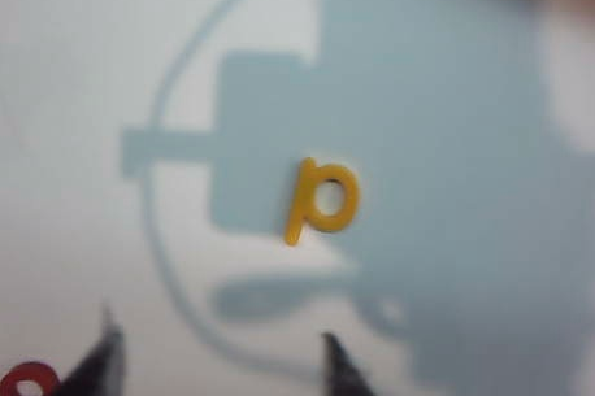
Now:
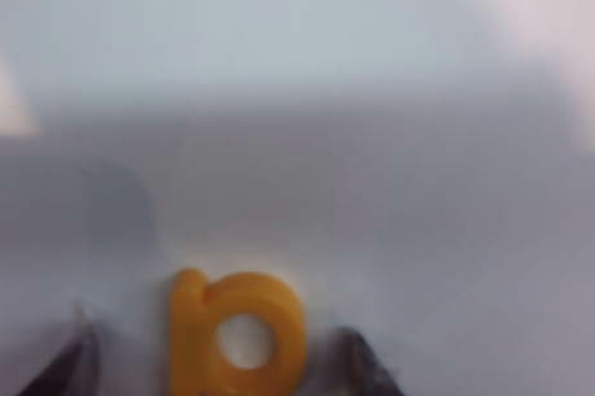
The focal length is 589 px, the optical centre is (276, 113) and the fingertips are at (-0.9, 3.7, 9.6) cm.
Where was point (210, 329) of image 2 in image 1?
[314, 186]
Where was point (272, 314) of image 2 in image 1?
[346, 182]
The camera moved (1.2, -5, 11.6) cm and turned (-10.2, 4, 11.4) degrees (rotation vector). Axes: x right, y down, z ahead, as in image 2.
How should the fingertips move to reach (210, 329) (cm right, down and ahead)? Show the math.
In image 1: (314, 186)
Lens distortion: small
Without the rotation = (314, 186) rotated by (10.2, -4, -11.4) degrees = (276, 77)
Shift in y = 77 - 329 = -252 px
Pixels from centre = 77 - 113 = -36 px
Depth = (focal length * move down - pixels from centre * move ahead) / shift = (589 * (-5) - (-36) * 11.6) / (-252) = (-2945 - (-417.6)) / (-252) = -2527.4 / (-252) = 10.0 cm
Right of the camera = (x - centre x) * depth / focal length = (210 - 276) * 10.0 / 589 = -1.1 cm
Down from the camera = (y - centre y) * depth / focal length = (329 - 113) * 10.0 / 589 = 3.7 cm
Offset = (right, down, depth) - fingertips = (-1.1, 3.7, 10.0) - (-0.9, 3.7, 9.6) = (-0.2, 0.0, 0.4) cm
Would the fingertips close on that exact spot? yes
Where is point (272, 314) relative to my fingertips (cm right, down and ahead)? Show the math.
In image 1: (346, 182)
Lens distortion: small
Without the rotation = (346, 182) rotated by (10.2, -4, -11.4) degrees = (306, 66)
Shift in y = 66 - 314 = -248 px
Pixels from centre = 66 - 113 = -47 px
Depth = (focal length * move down - pixels from centre * move ahead) / shift = (589 * (-5) - (-47) * 11.6) / (-248) = (-2945 - (-545.2)) / (-248) = -2399.8 / (-248) = 9.7 cm
Right of the camera = (x - centre x) * depth / focal length = (272 - 276) * 9.7 / 589 = -0.1 cm
Down from the camera = (y - centre y) * depth / focal length = (314 - 113) * 9.7 / 589 = 3.3 cm
Offset = (right, down, depth) - fingertips = (-0.1, 3.3, 9.7) - (-0.9, 3.7, 9.6) = (0.8, -0.4, 0.1) cm
Would the fingertips close on that exact spot? yes
